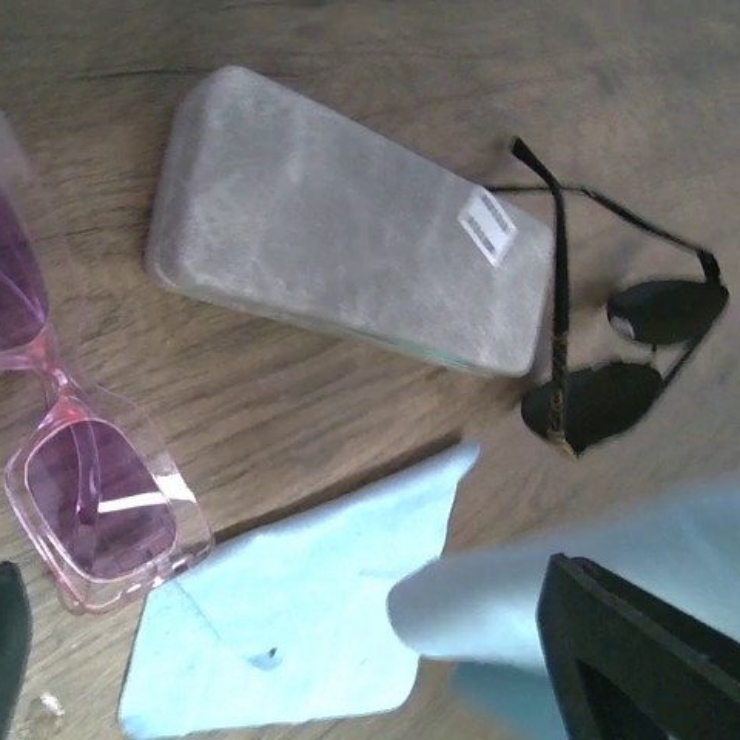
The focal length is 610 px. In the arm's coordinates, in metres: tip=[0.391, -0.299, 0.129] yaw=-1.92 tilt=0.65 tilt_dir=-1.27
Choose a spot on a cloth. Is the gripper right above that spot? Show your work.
Cloth: pixel (269, 635)
Spot straight below the gripper: (111, 476)
Gap right in the picture ≈ 0.063 m
Gap up in the picture ≈ -0.074 m
Picture right, in the arm's axes = (cos(yaw), sin(yaw)) = (cos(-1.92), sin(-1.92)) = (-0.342, -0.940)
Picture up, in the arm's axes = (-sin(yaw), cos(yaw)) = (0.940, -0.342)
Move = gap right × picture right + gap up × picture up = 0.063 × (-0.342, -0.940) + (-0.074) × (0.940, -0.342) = (-0.091, -0.034) m
New position = tip + move = (0.391, -0.299) + (-0.091, -0.034) = (0.300, -0.333) m
Distance to move = √((-0.091)² + (-0.034)²) = 0.097 m
Lined up (within 0.02 m)? 0.097 ≥ 0.02, so no
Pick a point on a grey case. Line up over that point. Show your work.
Grey case: pixel (296, 216)
Spot straight below the gripper: (111, 476)
Gap right in the picture ≈ 0.054 m
Gap up in the picture ≈ 0.078 m
Picture right, in the arm's axes = (cos(yaw), sin(yaw)) = (cos(-1.92), sin(-1.92)) = (-0.342, -0.940)
Picture up, in the arm's axes = (-sin(yaw), cos(yaw)) = (0.940, -0.342)
Move = gap right × picture right + gap up × picture up = 0.054 × (-0.342, -0.940) + 0.078 × (0.940, -0.342) = (0.055, -0.077) m
New position = tip + move = (0.391, -0.299) + (0.055, -0.077) = (0.446, -0.376) m
Distance to move = √(0.055² + (-0.077)²) = 0.095 m
Lined up before moving (within 0.02 m)? 0.095 ≥ 0.02, so no
